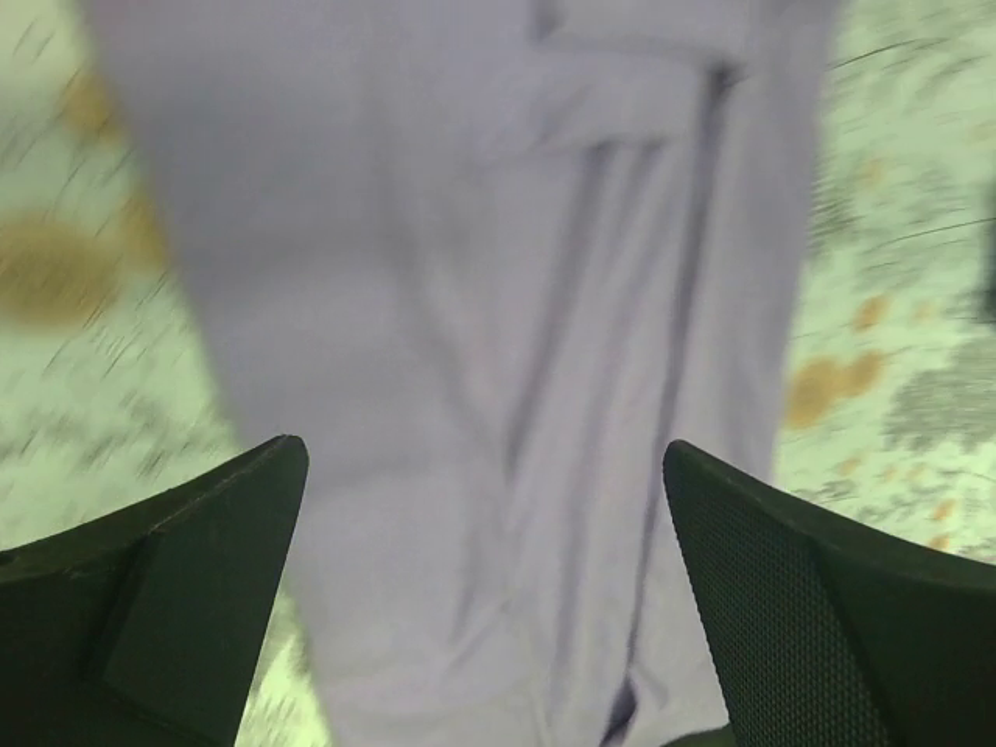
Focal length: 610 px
Estimate the straight-line distance from the gripper tips to the cloth seen at (x=486, y=315).
[a] 224 millimeters [b] 113 millimeters
[b] 113 millimeters
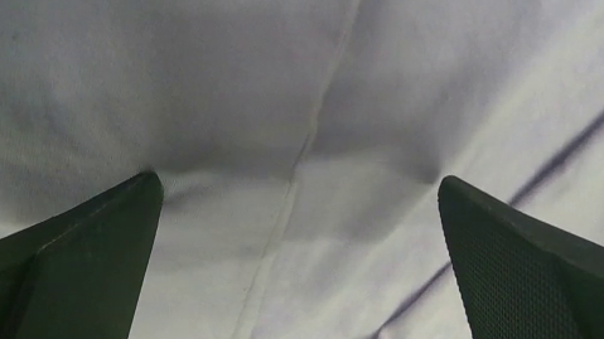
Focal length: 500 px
Estimate the straight-line distance from the gripper tips to the cloth seen at (x=305, y=19).
[a] 25 millimeters [b] 55 millimeters
[b] 55 millimeters
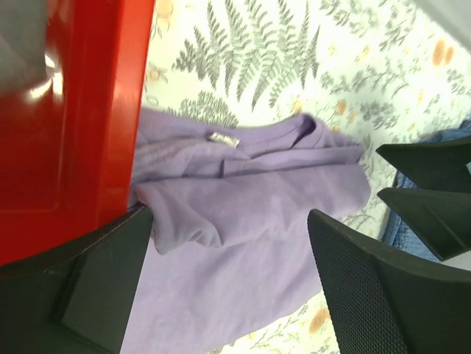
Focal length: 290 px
Estimate the straight-line distance from the gripper tips to the lavender cloth seen at (x=236, y=269).
[a] 20 millimeters [b] 75 millimeters [c] 38 millimeters [d] 146 millimeters
[d] 146 millimeters
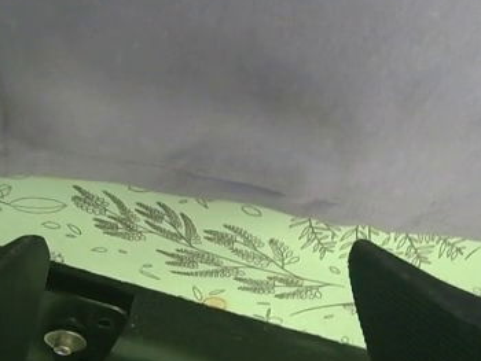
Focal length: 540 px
Estimate the straight-line distance from the gripper tips to the lavender cloth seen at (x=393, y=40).
[a] 78 millimeters [b] 147 millimeters
[a] 78 millimeters
